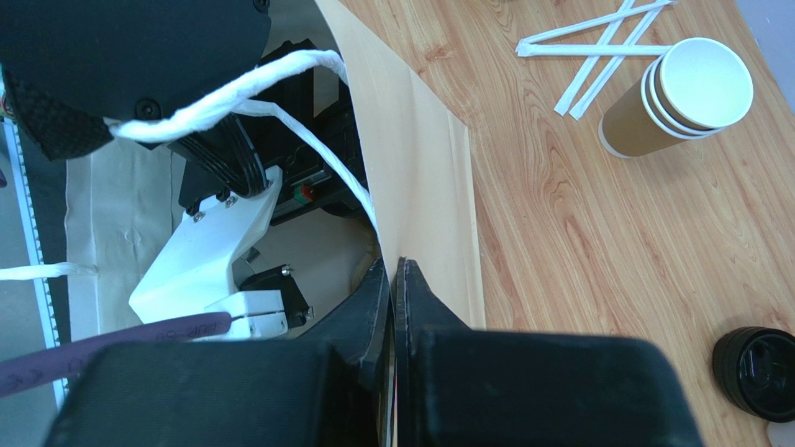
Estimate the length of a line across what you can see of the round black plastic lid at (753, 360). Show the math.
Real size ~ 8.5 cm
Edge pixels: (753, 326), (753, 415)
Size in the image = 415 - 326 = 89 px
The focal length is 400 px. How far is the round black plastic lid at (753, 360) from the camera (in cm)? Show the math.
Distance = focal length * real size / size in the image = 400 * 8.5 / 89 = 38.2 cm
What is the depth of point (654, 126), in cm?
37.9
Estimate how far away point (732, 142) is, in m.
0.486
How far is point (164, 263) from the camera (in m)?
0.160
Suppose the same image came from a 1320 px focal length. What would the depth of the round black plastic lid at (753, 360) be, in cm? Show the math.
Distance = focal length * real size / size in the image = 1320 * 8.5 / 89 = 126.1 cm
